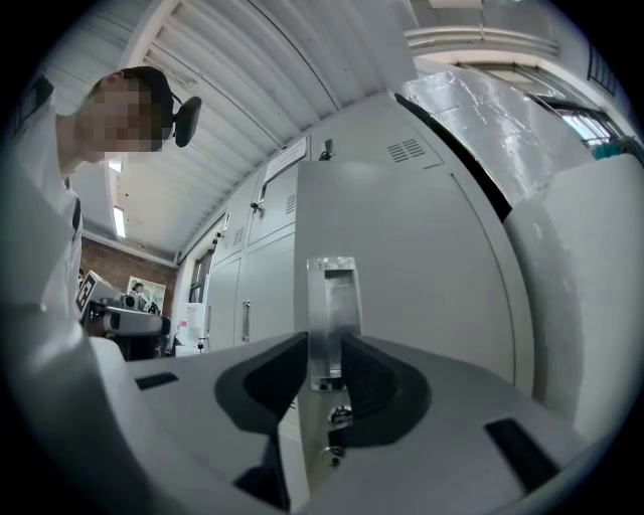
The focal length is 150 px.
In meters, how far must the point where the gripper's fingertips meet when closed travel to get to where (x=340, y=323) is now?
0.023

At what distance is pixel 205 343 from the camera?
0.463m

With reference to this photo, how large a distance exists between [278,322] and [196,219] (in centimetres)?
315.8

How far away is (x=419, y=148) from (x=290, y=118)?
5.177 ft

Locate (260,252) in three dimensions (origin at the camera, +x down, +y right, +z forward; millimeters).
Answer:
(-14, -180, 407)

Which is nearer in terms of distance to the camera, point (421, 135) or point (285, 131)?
point (421, 135)

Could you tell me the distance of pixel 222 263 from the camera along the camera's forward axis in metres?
0.544

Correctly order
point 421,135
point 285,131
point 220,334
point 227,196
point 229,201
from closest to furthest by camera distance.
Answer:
point 421,135 → point 220,334 → point 229,201 → point 285,131 → point 227,196

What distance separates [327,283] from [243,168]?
2.156 meters

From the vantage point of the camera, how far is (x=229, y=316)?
1.342 ft

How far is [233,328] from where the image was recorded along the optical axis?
382 millimetres

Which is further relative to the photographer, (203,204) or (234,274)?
(203,204)

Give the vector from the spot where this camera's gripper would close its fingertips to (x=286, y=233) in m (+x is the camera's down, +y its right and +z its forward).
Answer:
(-0.113, -0.088, 0.262)

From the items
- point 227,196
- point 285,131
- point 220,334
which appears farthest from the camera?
point 227,196

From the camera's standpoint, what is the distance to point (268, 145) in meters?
1.408

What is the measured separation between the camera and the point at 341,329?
11.5 cm

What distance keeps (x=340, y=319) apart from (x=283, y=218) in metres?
0.343

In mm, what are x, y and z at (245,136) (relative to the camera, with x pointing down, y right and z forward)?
(-1310, -850, 1258)

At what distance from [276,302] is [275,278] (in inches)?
2.23

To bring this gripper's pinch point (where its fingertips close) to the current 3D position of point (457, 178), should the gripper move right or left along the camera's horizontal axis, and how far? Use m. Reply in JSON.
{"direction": "right", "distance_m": 0.230}

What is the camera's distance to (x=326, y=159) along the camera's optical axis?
13.31 inches

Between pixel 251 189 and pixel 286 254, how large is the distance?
471mm

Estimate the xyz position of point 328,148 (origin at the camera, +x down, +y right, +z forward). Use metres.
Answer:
(-0.323, 0.013, 0.389)

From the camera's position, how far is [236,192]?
72.7cm

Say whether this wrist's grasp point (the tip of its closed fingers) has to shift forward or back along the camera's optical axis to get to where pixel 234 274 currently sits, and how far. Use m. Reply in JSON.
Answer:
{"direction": "forward", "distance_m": 0.351}

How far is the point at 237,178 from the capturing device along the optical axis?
1.744m
